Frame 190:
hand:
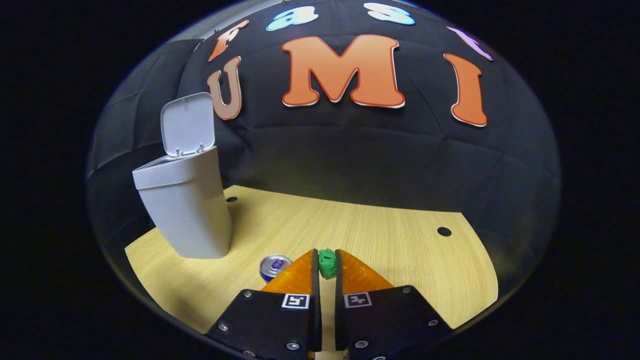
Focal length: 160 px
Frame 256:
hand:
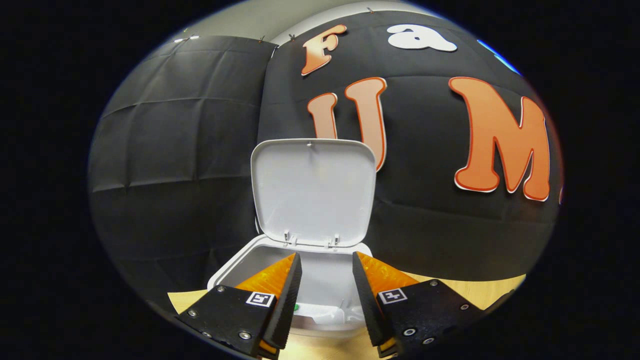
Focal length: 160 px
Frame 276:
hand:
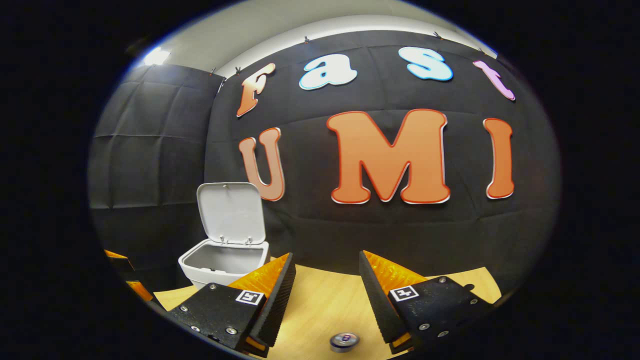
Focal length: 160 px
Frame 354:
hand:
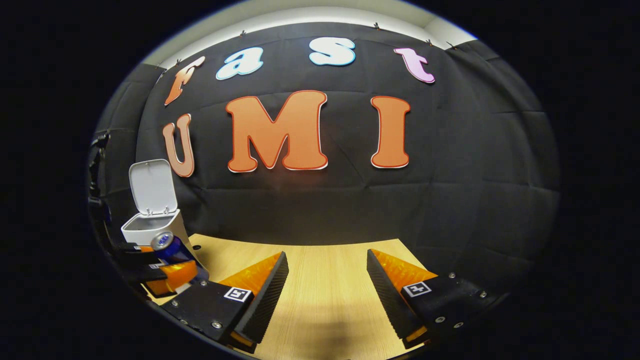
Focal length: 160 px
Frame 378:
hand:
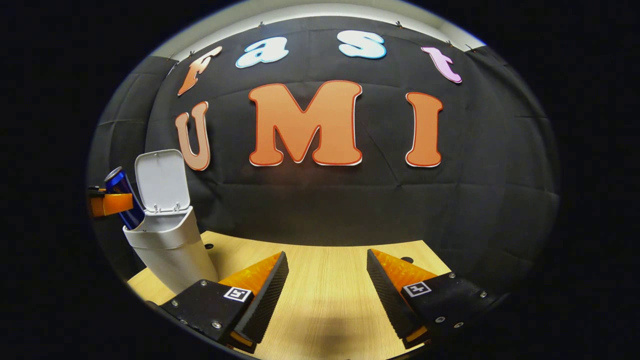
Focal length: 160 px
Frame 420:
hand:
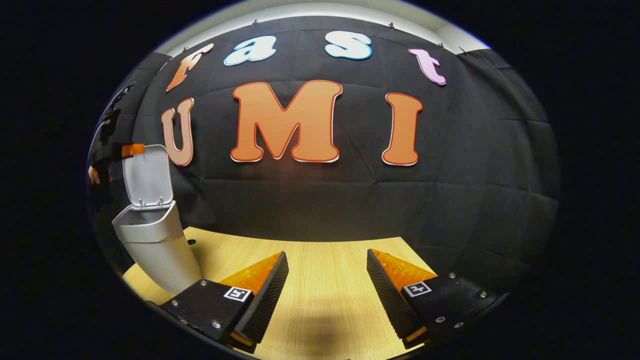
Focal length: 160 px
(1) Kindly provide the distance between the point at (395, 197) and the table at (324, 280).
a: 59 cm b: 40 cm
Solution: b
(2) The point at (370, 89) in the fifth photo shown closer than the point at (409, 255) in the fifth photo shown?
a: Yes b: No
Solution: a
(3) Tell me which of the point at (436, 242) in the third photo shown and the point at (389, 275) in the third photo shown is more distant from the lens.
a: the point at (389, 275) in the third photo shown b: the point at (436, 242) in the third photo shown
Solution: b
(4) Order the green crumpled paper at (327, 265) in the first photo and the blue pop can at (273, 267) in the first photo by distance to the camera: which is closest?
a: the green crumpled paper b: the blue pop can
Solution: a
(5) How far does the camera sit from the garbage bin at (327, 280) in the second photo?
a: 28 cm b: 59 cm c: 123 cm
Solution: a
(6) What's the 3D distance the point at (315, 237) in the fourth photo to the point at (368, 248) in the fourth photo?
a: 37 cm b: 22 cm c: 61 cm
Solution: b
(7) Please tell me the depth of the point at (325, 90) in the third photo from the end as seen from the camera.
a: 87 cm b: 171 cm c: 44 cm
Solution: c
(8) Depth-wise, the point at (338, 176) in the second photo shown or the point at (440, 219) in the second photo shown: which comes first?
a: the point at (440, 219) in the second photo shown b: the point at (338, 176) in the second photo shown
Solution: b
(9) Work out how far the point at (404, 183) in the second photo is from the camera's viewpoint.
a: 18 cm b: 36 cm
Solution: b
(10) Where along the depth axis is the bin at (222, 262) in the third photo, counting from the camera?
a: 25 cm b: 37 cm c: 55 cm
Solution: b
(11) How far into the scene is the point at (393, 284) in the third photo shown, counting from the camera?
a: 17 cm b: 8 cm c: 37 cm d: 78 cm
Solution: b
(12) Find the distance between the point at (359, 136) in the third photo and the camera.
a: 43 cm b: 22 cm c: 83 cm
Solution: a
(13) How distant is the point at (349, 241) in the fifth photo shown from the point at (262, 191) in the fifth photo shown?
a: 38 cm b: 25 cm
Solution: a
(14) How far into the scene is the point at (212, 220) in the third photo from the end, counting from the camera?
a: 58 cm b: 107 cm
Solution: a
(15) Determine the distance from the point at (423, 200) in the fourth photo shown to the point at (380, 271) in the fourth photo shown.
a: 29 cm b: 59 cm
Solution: b
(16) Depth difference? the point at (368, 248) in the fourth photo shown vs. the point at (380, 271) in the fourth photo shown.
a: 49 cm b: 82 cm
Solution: a
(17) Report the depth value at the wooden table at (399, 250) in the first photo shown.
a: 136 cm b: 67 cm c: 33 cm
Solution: c
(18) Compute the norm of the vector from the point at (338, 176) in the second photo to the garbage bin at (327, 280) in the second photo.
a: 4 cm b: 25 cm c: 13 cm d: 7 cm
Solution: b
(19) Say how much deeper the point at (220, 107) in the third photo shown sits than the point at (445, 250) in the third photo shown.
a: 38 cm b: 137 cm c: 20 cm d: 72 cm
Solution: a
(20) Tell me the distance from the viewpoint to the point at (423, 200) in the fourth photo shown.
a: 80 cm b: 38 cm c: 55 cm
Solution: c
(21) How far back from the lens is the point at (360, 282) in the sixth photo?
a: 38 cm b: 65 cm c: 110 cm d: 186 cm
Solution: a
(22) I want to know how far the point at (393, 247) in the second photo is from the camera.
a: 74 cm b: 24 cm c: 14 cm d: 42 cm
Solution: d
